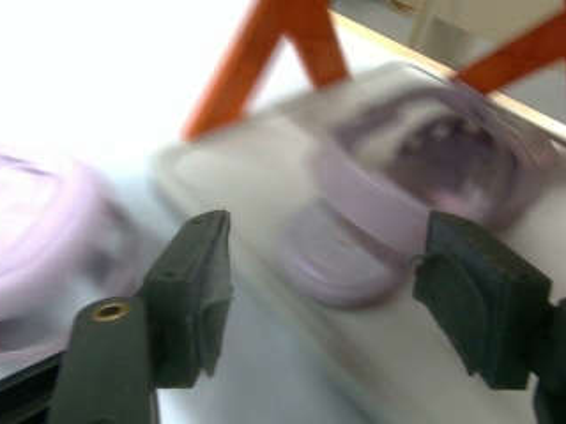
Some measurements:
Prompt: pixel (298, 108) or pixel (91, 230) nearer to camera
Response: pixel (91, 230)

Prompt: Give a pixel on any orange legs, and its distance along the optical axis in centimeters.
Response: (248, 50), 21 cm

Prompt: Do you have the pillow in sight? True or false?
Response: false

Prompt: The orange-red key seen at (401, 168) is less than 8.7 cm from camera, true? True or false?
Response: I don't see the orange-red key anywhere in the frame.

